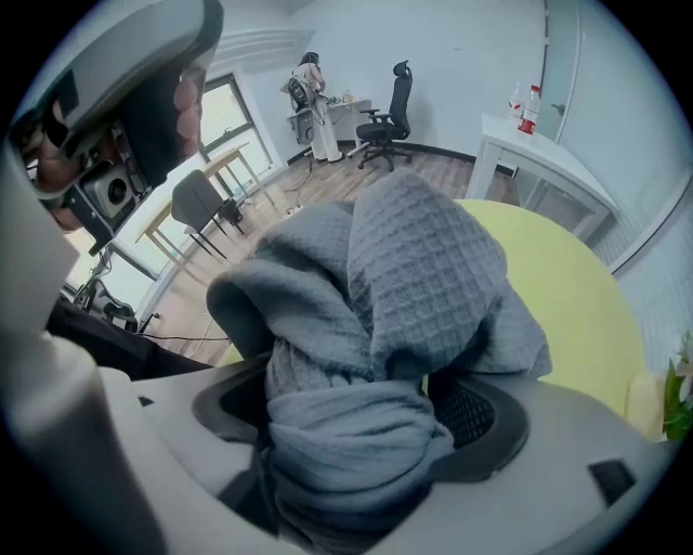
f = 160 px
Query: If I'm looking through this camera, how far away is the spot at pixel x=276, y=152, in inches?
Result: 84.8
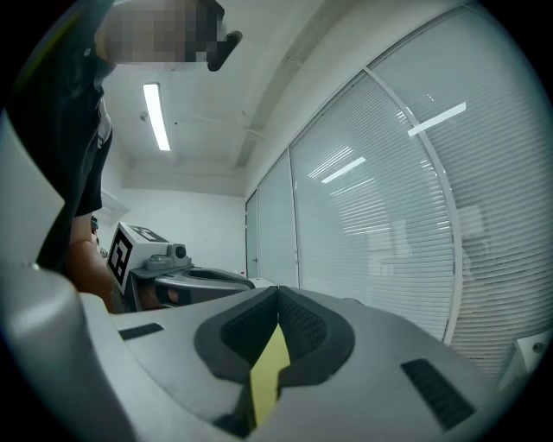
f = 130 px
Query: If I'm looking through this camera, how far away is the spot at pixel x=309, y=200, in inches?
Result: 43.0
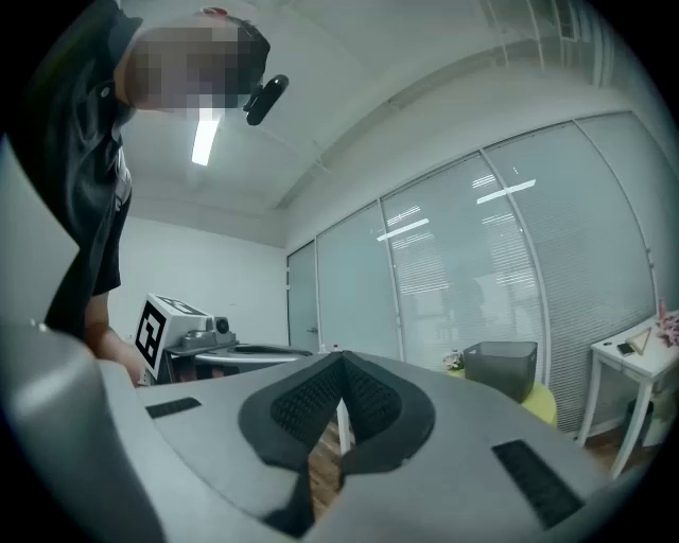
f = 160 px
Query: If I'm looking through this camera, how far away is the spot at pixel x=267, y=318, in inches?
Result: 96.9
